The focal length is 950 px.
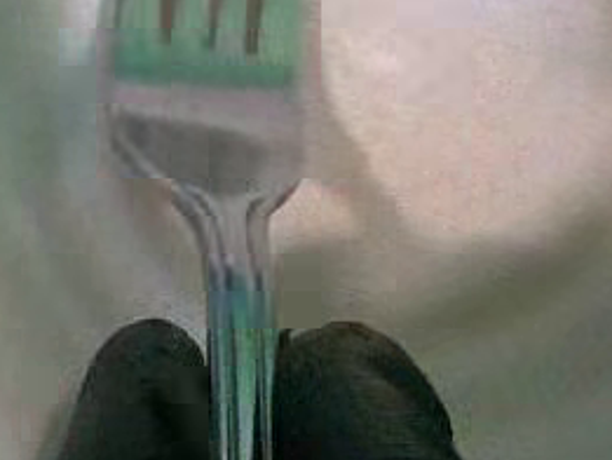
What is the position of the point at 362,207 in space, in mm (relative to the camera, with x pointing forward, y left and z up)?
(127, -7, 3)

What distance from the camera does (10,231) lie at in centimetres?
11.6

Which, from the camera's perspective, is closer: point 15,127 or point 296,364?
point 296,364

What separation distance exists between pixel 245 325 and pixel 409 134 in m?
0.04

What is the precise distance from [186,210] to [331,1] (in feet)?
0.12

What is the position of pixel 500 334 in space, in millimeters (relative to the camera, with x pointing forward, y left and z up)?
(125, -24, -13)

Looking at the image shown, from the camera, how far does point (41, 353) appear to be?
11.2 cm

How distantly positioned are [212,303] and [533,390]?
0.05 meters

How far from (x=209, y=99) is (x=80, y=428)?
2.16 inches

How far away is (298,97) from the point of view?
4.78 inches

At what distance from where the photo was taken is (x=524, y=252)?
0.420 ft

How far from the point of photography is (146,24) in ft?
0.40

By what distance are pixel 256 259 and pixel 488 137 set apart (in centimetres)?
4.2

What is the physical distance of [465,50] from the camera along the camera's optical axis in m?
0.13

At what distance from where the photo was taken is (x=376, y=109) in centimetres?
12.9

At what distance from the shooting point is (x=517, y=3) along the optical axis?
0.13m

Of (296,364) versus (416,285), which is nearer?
(296,364)

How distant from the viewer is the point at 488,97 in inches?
5.12

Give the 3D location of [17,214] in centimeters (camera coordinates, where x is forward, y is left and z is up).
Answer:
(11.7, 3.7, 0.2)

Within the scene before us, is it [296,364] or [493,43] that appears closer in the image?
[296,364]

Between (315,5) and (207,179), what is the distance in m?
0.03
